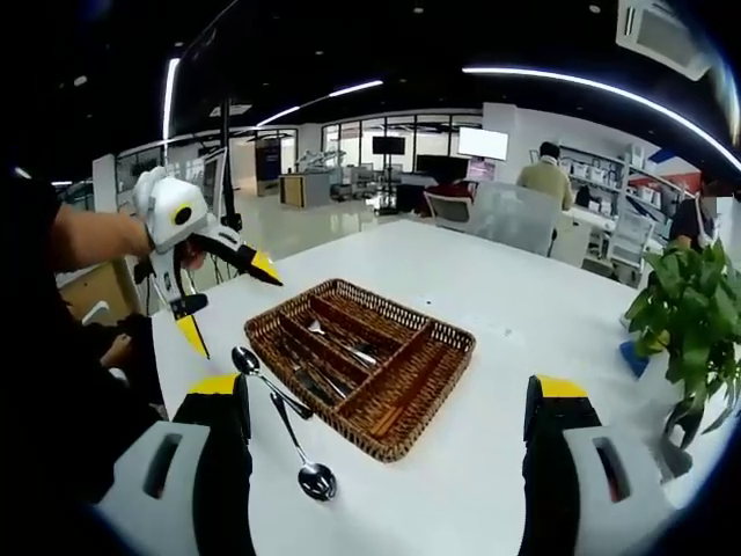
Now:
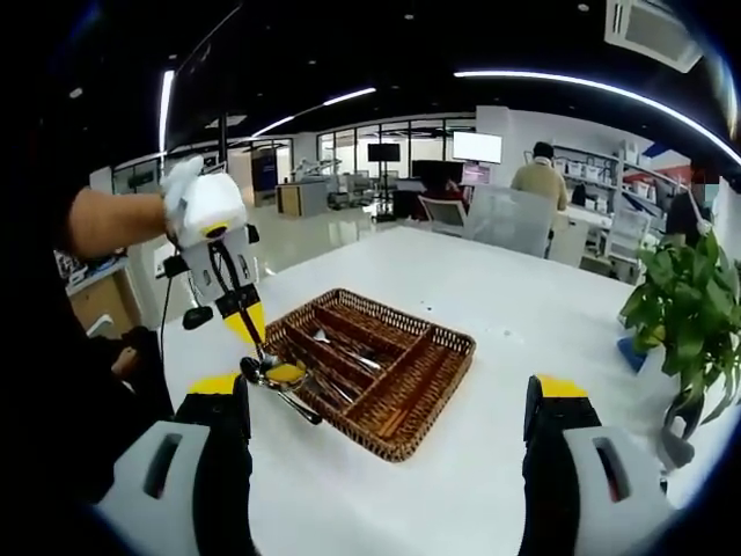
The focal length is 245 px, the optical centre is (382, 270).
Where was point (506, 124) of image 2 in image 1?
[513, 122]
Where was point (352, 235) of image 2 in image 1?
[354, 227]
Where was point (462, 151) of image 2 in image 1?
[468, 147]
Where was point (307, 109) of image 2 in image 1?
[313, 100]
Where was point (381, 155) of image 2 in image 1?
[386, 148]
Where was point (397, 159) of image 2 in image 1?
[402, 152]
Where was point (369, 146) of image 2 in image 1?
[374, 139]
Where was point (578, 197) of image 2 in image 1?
[582, 198]
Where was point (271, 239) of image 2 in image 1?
[272, 228]
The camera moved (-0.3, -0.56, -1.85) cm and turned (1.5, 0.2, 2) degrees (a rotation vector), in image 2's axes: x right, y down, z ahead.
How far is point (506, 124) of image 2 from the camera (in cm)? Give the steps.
Same point in image 1: (513, 122)
Lens distortion: too large to triangulate
Estimated depth ≈ 405.3 cm
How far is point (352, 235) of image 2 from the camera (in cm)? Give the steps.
Same point in image 1: (354, 227)
Lens distortion: small
Without the rotation = (354, 227) rotated by (-1.5, -0.2, -2) degrees = (352, 235)
Disparity in x = 352 - 352 = 0 px, too small to triangulate
Estimated depth ≈ 392.8 cm
